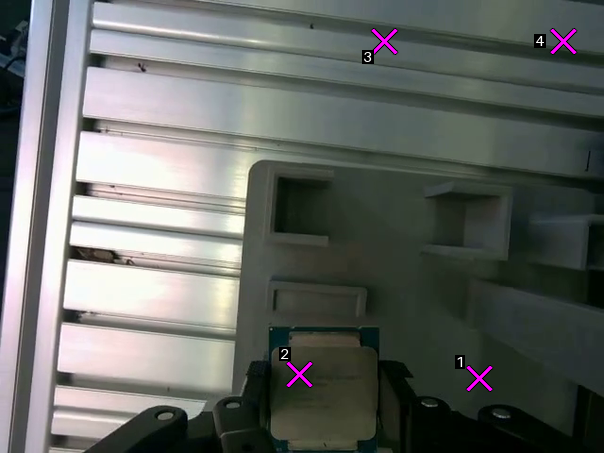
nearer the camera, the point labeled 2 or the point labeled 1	point labeled 2
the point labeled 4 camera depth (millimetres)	235
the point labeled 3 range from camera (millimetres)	232
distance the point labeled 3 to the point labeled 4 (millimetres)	115
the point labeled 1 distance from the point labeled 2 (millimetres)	146
